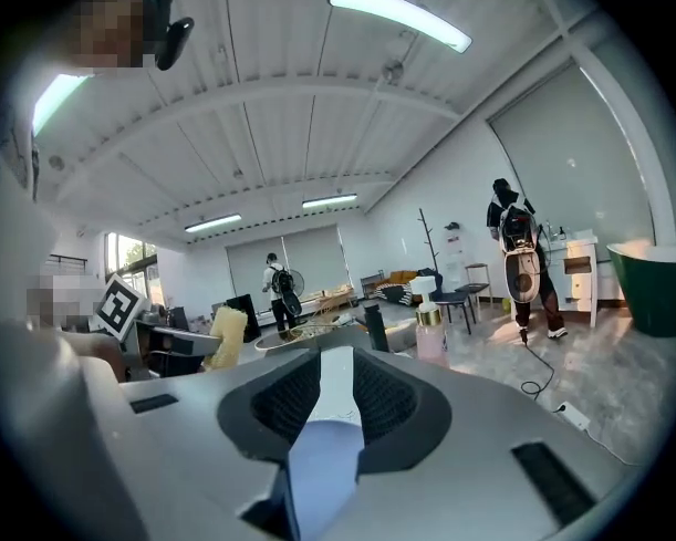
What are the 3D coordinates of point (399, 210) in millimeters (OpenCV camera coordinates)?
(1453, -1398, 3659)

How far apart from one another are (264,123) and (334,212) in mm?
3358

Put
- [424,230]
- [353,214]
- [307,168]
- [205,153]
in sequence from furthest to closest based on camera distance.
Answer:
[353,214] → [424,230] → [307,168] → [205,153]

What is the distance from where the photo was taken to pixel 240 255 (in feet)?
13.657

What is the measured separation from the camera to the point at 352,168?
2.902 m

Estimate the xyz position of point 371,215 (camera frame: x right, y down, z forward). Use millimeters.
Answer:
(1020, -1698, 4927)

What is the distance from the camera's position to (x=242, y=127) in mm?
1390

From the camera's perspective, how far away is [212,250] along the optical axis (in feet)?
13.078

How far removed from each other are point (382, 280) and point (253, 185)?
3814 mm

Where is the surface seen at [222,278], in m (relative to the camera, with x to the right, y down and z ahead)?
(-3.127, 0.218, 4.013)

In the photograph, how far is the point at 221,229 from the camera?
3820 mm

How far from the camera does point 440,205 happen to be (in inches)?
101.02

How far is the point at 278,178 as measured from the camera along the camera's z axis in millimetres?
2601

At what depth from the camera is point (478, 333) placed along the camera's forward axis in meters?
1.481

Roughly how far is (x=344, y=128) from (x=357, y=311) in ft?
11.450

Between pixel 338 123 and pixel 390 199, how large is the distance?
8.267ft

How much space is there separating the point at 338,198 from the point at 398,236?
5.695 feet

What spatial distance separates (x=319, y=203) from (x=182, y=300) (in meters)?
4.556

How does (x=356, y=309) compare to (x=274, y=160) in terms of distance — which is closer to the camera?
(x=274, y=160)

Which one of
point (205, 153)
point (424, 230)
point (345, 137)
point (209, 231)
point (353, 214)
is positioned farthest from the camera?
point (353, 214)

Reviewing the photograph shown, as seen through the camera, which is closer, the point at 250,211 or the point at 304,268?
the point at 250,211

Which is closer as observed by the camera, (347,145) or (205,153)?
(205,153)

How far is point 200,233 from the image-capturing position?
3.591 m
